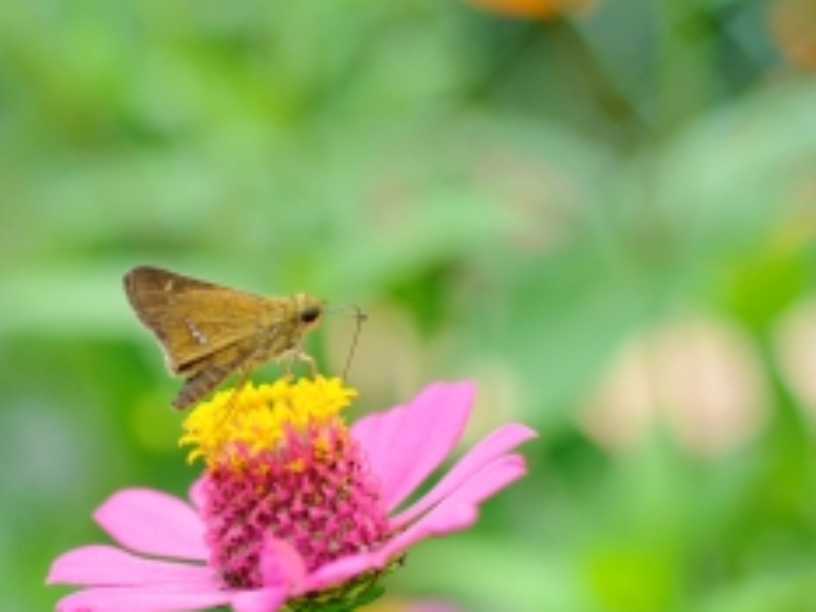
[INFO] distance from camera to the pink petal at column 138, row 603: 23.9 centimeters
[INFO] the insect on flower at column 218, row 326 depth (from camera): 28.9 centimeters
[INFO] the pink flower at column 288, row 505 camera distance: 27.2 centimeters
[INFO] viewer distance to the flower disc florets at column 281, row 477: 27.3 centimeters
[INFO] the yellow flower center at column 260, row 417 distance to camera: 28.2 centimeters
